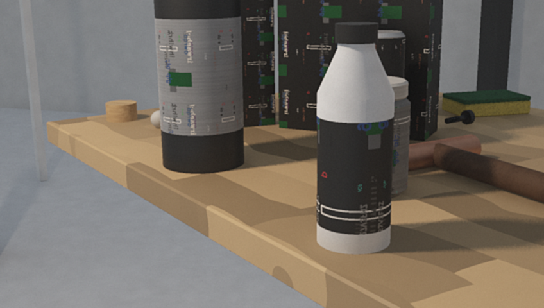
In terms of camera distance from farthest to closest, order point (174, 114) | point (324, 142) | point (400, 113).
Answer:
1. point (174, 114)
2. point (400, 113)
3. point (324, 142)

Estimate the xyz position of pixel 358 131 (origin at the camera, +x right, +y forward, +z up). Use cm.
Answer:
(6.0, 47.2, 1.6)

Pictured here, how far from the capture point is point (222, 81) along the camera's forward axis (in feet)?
2.256

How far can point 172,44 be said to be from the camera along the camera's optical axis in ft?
2.218

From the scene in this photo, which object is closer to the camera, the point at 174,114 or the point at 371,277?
the point at 371,277

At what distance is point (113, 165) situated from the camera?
77.6 centimetres

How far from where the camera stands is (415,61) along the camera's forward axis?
0.808 m

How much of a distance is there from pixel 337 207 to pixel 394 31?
1.059 feet

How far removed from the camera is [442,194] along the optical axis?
62.7cm

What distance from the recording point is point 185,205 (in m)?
0.636

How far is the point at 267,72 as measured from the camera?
2.981 ft

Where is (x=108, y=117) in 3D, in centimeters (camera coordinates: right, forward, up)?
(-22.9, 96.5, 5.1)

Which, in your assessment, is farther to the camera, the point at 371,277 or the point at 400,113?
the point at 400,113

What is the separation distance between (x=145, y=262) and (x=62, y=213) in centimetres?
63.1

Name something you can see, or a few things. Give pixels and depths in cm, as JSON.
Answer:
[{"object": "cylinder", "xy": [121, 111], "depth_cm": 95.7}, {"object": "bolt", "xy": [464, 118], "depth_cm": 90.5}, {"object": "sponge", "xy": [487, 102], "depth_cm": 95.7}, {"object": "bottle", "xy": [355, 145], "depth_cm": 47.4}]

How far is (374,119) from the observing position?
47.2 centimetres

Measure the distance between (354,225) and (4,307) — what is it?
1688 millimetres

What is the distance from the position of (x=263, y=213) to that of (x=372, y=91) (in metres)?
0.165
